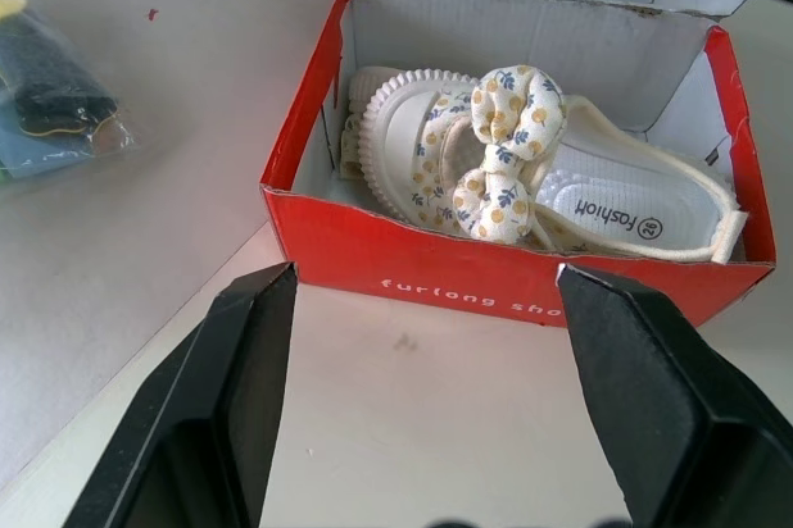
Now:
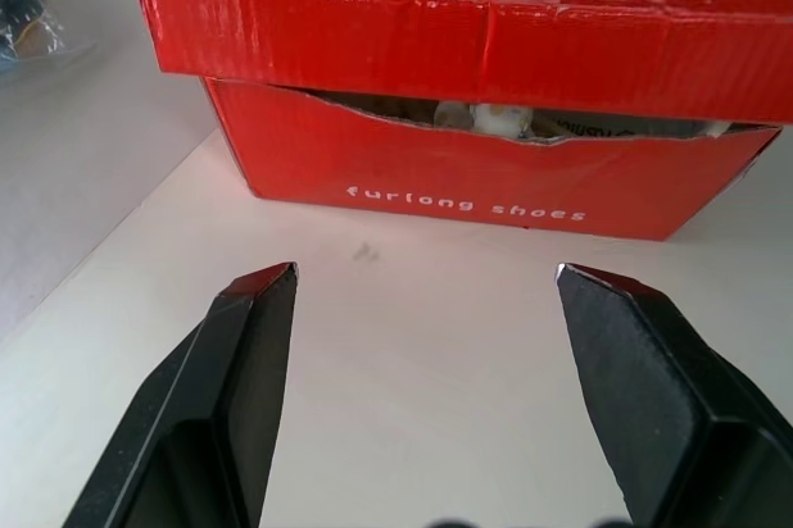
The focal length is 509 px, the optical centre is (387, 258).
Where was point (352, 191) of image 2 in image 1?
[385, 283]
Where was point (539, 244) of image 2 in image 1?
[557, 339]
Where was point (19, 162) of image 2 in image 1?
[90, 247]
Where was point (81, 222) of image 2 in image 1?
[143, 305]
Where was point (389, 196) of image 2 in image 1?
[419, 290]
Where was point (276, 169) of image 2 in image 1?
[323, 267]
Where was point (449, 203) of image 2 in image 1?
[473, 298]
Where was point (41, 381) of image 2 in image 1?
hidden
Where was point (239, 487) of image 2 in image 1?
on the gripper
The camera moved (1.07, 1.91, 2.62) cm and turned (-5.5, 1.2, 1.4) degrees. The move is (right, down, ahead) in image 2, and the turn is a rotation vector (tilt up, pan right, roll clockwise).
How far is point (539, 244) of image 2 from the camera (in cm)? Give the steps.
Same point in image 1: (557, 339)
Lens distortion: small
With the camera's turn undone = (557, 339) rotated by (5.5, -1.2, -1.4) degrees = (545, 285)
Shift in y = 285 - 244 = 41 px
Pixels from centre = 285 - 258 = 27 px
Depth = (focal length * move down - pixels from centre * move ahead) / shift = (509 * 1.91 - 27 * 2.62) / 41 = (972.19 - 70.74) / 41 = 901.45 / 41 = 22.0 cm
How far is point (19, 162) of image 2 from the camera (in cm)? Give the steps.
Same point in image 1: (90, 247)
Lens distortion: small
With the camera's turn undone = (90, 247) rotated by (5.5, -1.2, -1.4) degrees = (73, 205)
Shift in x = 73 - 19 = 54 px
Pixels from centre = 73 - 387 = -314 px
Depth = (focal length * move right - pixels from centre * move ahead) / shift = (509 * 1.07 - (-314) * 2.62) / 54 = (544.63 - (-822.68)) / 54 = 1367.31 / 54 = 25.3 cm
